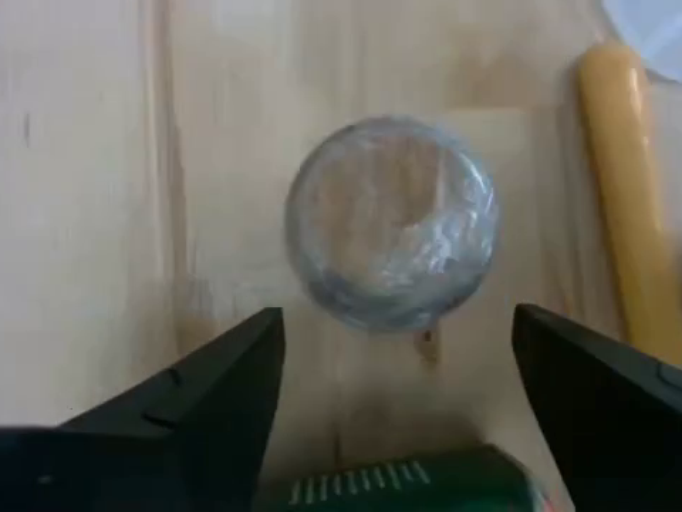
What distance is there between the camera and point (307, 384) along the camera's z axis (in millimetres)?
133

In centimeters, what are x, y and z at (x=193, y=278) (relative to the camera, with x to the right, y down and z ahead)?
(-4.2, 0.6, 13.5)

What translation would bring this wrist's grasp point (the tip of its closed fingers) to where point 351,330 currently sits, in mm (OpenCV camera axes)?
(-13, 4, 26)

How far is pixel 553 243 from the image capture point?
0.136 m

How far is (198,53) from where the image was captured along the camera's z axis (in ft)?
0.463

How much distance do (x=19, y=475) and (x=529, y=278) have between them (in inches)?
5.03

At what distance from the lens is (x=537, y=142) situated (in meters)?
0.139

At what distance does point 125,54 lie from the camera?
5.55 inches

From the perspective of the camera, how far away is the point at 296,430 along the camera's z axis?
0.432 feet

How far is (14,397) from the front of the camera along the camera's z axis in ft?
0.434

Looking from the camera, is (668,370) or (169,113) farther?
(169,113)

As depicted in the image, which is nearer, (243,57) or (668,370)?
(668,370)

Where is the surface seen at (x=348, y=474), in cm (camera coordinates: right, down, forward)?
(0.2, 5.7, 12.0)

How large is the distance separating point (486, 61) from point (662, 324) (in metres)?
0.094

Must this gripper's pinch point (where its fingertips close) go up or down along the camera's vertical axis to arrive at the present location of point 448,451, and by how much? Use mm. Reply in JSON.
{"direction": "down", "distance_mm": 36}

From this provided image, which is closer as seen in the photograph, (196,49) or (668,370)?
(668,370)

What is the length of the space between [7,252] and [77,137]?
0.125ft

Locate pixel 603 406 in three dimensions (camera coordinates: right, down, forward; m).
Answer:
(0.045, 0.026, 0.077)

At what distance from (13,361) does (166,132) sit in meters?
0.077

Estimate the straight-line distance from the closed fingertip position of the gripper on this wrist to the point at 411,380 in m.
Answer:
0.030

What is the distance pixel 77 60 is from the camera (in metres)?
0.141

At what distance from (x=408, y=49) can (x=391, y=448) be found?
0.119 m

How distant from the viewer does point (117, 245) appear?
136 mm

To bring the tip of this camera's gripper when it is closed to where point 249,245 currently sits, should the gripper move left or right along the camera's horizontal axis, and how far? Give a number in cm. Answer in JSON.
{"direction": "left", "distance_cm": 4.3}

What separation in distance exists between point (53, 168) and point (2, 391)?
0.210 ft
